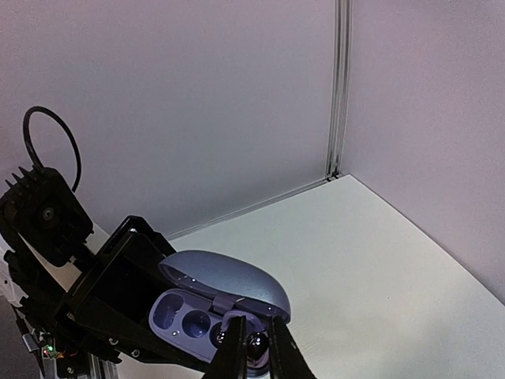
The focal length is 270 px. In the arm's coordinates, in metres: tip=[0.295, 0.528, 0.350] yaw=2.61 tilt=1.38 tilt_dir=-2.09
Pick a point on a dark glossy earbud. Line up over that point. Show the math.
Dark glossy earbud: pixel (259, 349)
Where the gripper would land: (257, 331)
Gap right in the picture ≈ 0.000 m
Gap up in the picture ≈ -0.007 m
Picture right, in the arm's axes = (cos(yaw), sin(yaw)) = (cos(2.61), sin(2.61)) = (-0.862, 0.507)
Picture up, in the arm's axes = (-sin(yaw), cos(yaw)) = (-0.507, -0.862)
Move = gap right × picture right + gap up × picture up = 0.000 × (-0.862, 0.507) + (-0.007) × (-0.507, -0.862) = (0.004, 0.006) m
Goal = tip + move = (0.295, 0.528) + (0.004, 0.006) = (0.299, 0.534) m
Length of the move = √(0.004² + 0.006²) = 0.007 m
Lined up already (within 0.02 m)? 0.007 < 0.02, so yes
